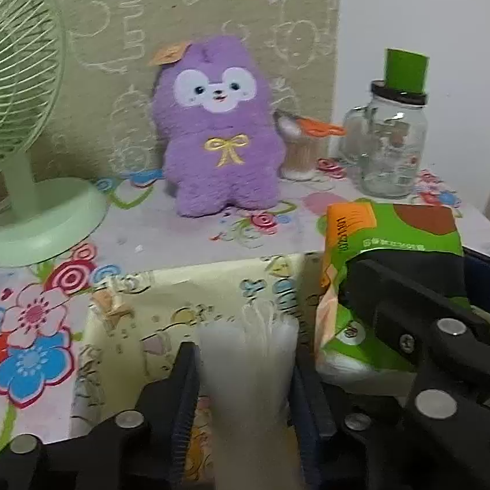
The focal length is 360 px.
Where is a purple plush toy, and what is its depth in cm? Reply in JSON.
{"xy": [216, 130], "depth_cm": 35.2}
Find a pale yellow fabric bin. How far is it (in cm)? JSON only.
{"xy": [144, 320], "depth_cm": 17.4}
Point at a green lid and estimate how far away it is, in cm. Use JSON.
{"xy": [406, 71], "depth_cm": 32.7}
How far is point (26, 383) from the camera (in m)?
0.218
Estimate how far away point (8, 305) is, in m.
0.280
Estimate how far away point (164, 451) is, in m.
0.070
